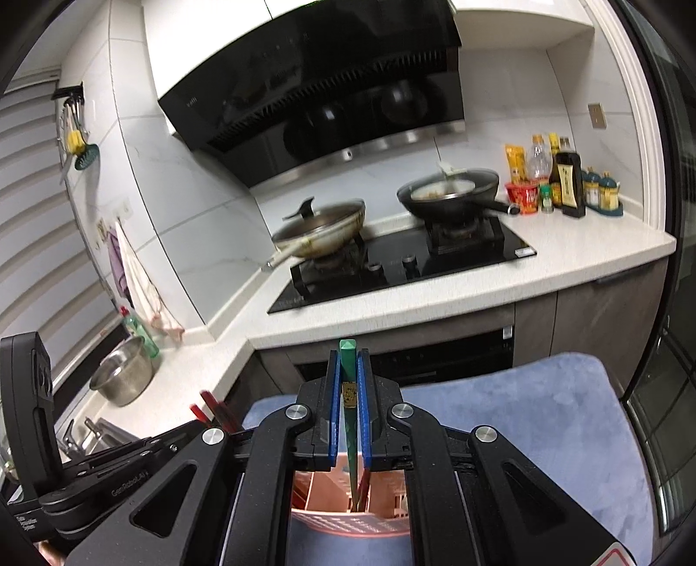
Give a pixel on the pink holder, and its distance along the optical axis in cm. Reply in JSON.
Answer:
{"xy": [348, 518], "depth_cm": 17.8}

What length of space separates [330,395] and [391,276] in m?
0.630

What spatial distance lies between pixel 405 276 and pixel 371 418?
0.618m

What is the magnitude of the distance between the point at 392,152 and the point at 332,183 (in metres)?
0.267

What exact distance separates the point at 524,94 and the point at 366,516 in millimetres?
1284

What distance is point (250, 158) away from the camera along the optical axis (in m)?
0.870

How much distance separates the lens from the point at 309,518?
0.656ft

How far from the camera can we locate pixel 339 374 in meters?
0.106

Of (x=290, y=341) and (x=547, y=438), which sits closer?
(x=547, y=438)

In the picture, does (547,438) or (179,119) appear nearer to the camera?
(547,438)

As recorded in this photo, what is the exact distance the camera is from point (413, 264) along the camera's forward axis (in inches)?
26.57

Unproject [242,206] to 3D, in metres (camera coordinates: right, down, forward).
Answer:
(-0.432, -0.350, 0.995)

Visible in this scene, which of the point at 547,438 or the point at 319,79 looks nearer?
the point at 547,438

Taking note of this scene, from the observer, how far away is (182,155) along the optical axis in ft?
2.253

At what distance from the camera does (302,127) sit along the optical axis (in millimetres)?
791

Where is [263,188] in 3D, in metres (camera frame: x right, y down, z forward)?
(-0.355, -0.429, 1.014)

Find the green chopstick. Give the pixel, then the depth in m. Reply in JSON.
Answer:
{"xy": [348, 362], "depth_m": 0.111}

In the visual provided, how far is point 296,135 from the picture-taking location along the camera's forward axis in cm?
81.3

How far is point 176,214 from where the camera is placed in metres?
0.660
